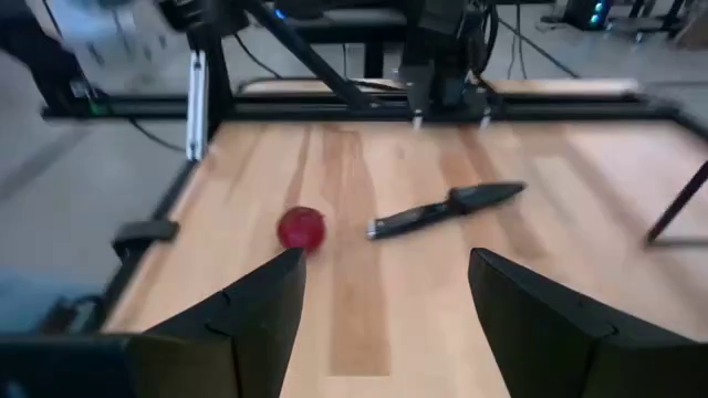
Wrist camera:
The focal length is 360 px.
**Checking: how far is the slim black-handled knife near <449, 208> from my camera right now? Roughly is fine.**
Roughly 392 mm from the viewpoint.

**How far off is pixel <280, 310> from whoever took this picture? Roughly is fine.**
Depth: 81 mm.

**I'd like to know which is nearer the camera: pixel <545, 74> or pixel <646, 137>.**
Pixel <646, 137>.

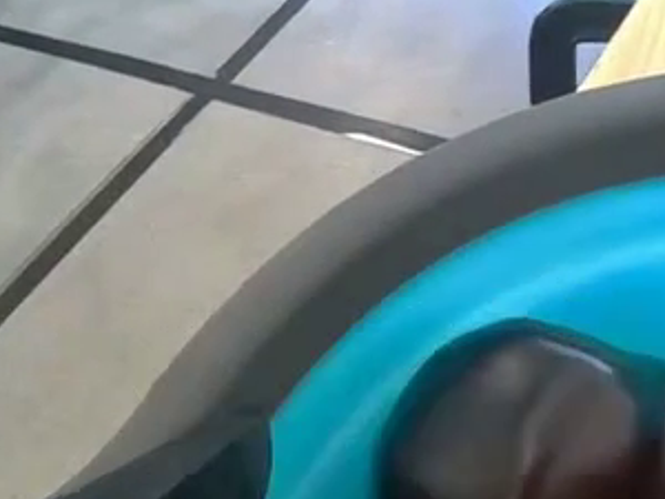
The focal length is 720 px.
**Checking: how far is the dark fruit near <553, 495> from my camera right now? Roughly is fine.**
Roughly 90 mm from the viewpoint.

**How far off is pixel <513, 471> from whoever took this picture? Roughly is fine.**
Depth: 91 mm.

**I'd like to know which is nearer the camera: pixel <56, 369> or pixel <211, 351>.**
Pixel <211, 351>.

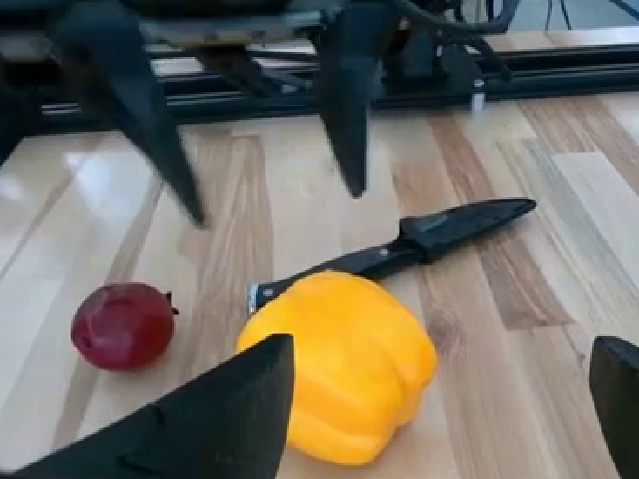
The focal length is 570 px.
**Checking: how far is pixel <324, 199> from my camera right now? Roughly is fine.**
Roughly 422 mm from the viewpoint.

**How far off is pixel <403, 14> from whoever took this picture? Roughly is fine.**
Depth: 242 mm.

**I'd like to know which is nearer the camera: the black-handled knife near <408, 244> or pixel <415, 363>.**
Pixel <415, 363>.

